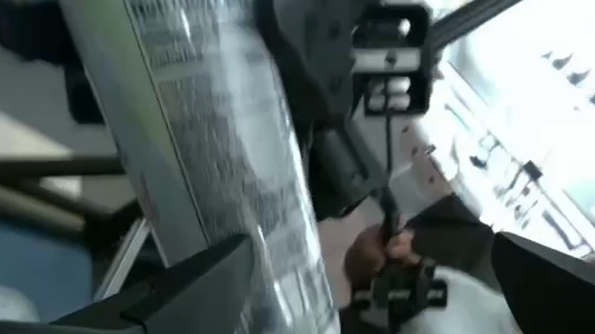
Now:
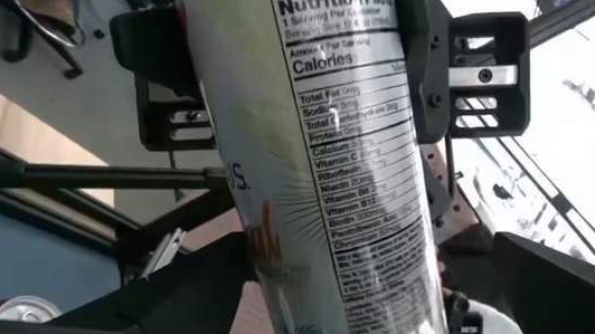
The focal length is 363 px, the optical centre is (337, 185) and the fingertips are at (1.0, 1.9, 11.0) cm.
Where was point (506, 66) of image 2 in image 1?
[410, 53]
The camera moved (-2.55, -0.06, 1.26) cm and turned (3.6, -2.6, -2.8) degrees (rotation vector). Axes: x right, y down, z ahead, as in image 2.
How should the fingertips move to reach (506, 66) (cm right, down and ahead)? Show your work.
Same point in image 1: (410, 53)
Lens distortion: small
With the camera's turn undone = (410, 53) rotated by (-3.6, 2.6, 2.8) degrees = (431, 81)
Shift in x = 431 − 506 = -75 px
Pixels from centre = 431 − 337 = 94 px
Depth = (focal length × move right − pixels from centre × move ahead) / shift = (363 × (-2.55) − 94 × 1.26) / (-75) = (-925.65 − 118.44) / (-75) = -1044.09 / (-75) = 13.9 cm
Right of the camera = (x − centre x) × depth / focal length = (506 − 337) × 13.9 / 363 = 6.5 cm
Down from the camera = (y − centre y) × depth / focal length = (66 − 185) × 13.9 / 363 = -4.6 cm
Offset = (right, down, depth) − fingertips = (6.5, -4.6, 13.9) − (1.0, 1.9, 11.0) = (5.5, -6.5, 2.9) cm
Between the fingers? no
